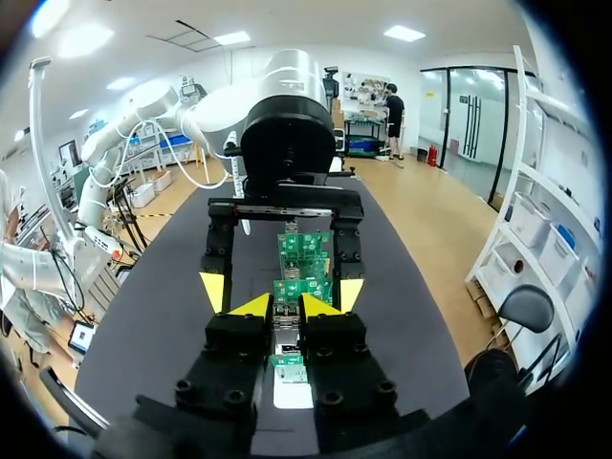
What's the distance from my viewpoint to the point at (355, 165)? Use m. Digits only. 3.21
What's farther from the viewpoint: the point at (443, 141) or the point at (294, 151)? point at (443, 141)
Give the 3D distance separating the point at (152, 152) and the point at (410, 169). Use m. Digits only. 5.28
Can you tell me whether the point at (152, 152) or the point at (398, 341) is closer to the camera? point at (398, 341)
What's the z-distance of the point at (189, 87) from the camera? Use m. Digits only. 3.06
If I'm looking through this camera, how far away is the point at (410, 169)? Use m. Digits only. 3.09
